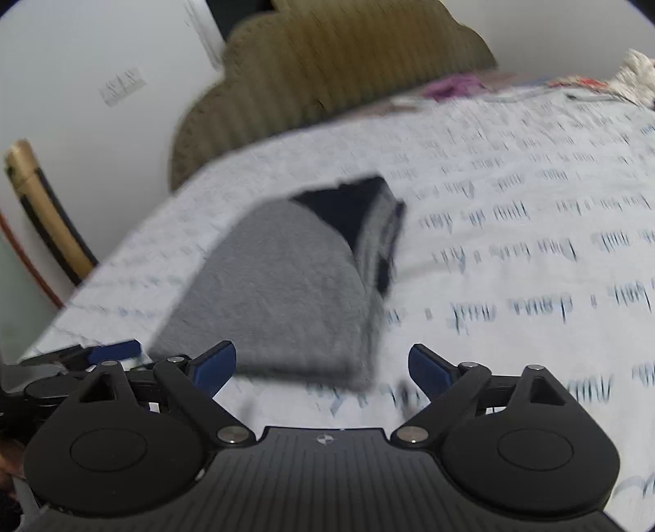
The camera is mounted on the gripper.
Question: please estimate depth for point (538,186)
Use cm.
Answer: I'd estimate 28.0 cm.

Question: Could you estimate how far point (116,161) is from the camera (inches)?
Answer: It's roughly 35.1 in from the lens.

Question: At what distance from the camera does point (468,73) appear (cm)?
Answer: Somewhere near 138.2 cm.

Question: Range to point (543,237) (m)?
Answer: That's 0.224 m.

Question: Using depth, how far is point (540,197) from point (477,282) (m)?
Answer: It's about 0.153 m.

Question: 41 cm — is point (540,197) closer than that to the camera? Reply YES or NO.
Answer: YES

